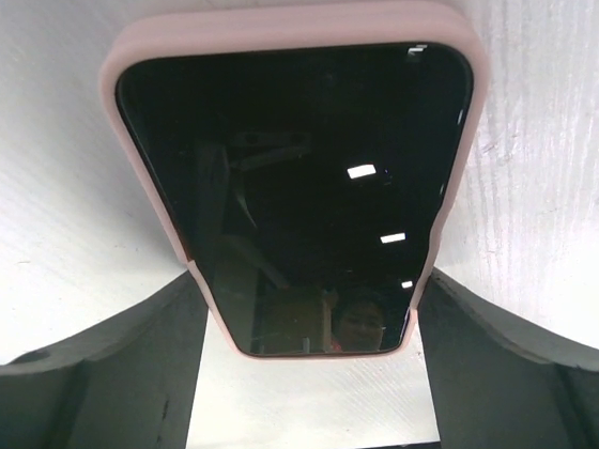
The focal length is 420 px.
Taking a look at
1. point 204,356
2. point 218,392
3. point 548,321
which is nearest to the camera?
point 548,321

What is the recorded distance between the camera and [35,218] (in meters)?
0.130

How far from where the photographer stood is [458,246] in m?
0.140

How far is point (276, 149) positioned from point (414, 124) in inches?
1.18

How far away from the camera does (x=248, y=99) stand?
83 millimetres

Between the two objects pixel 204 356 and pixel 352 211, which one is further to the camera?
pixel 204 356

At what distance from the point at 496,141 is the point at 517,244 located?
5.1 cm

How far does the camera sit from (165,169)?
0.320 ft

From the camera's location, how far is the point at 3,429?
2.19 inches

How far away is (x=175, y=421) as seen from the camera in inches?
4.35

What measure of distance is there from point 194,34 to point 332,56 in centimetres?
2.5

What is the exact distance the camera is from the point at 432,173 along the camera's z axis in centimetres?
9.7

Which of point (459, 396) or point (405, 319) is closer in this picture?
point (459, 396)

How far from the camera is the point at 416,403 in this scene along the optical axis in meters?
0.290

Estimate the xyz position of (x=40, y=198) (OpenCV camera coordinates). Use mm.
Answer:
(-75, -8, 122)

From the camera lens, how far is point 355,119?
8.6 centimetres

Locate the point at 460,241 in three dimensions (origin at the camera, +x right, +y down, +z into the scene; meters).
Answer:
(0.054, 0.006, 0.137)

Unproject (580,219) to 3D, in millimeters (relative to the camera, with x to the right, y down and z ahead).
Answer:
(89, -2, 128)

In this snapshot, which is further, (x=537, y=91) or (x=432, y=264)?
(x=432, y=264)

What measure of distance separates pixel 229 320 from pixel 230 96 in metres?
0.091

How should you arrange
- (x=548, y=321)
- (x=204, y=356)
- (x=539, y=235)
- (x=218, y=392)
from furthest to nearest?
1. (x=218, y=392)
2. (x=204, y=356)
3. (x=548, y=321)
4. (x=539, y=235)
